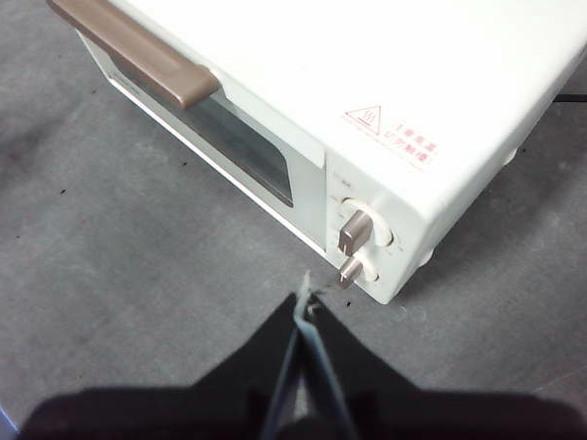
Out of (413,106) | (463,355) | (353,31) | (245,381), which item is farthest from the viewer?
(463,355)

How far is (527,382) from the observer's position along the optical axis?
35.4 centimetres

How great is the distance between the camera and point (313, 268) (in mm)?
403

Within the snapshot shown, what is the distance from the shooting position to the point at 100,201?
0.438m

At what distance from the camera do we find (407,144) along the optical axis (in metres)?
0.215

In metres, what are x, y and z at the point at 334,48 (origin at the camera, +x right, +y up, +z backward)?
(0.022, 0.093, -0.241)

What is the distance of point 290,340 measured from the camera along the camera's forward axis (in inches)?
3.86

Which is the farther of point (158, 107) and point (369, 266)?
point (158, 107)

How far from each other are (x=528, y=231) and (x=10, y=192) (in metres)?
0.498

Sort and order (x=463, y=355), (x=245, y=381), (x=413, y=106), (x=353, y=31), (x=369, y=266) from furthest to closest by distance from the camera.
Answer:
(x=463, y=355) > (x=369, y=266) > (x=353, y=31) > (x=413, y=106) > (x=245, y=381)

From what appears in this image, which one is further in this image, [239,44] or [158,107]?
[158,107]

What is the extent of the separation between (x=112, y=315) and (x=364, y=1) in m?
0.320

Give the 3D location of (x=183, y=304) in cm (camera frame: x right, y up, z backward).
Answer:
(-9.7, -7.5, -39.4)

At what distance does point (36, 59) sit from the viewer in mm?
516

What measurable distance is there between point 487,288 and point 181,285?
27.1 cm

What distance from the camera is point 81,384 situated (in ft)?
1.218

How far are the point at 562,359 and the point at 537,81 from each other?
0.248 meters

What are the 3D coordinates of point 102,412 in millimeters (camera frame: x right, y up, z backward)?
(-23, -23, -54)

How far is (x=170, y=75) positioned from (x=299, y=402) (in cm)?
26.0

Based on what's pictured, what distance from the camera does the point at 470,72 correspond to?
23.0 centimetres

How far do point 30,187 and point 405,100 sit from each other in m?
0.389

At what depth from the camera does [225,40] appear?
9.74 inches
